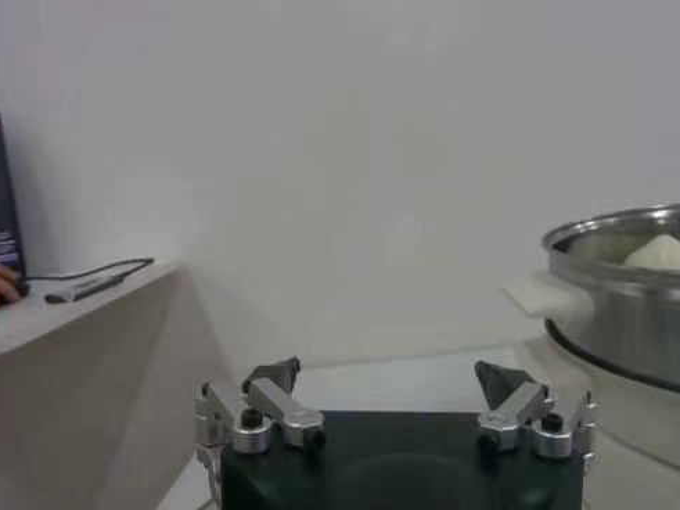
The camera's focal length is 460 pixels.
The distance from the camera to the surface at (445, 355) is twenty-seven inches.
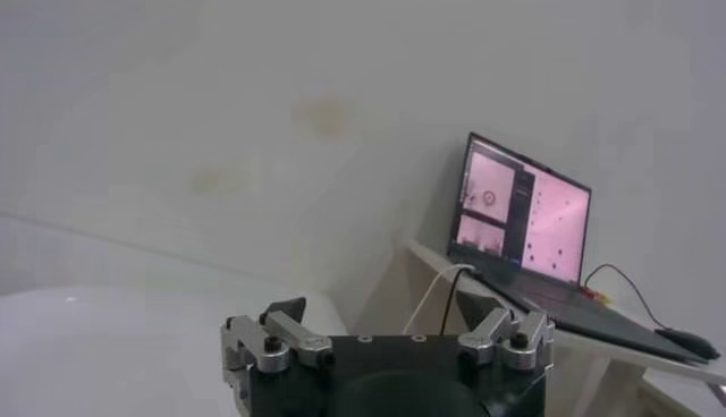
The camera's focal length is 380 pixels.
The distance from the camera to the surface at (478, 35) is thirty inches.
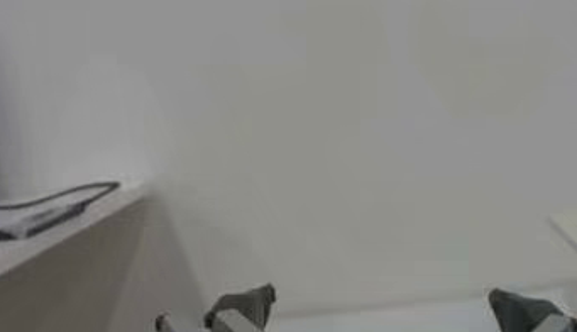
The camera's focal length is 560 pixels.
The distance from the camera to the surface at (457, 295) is twenty-seven inches.
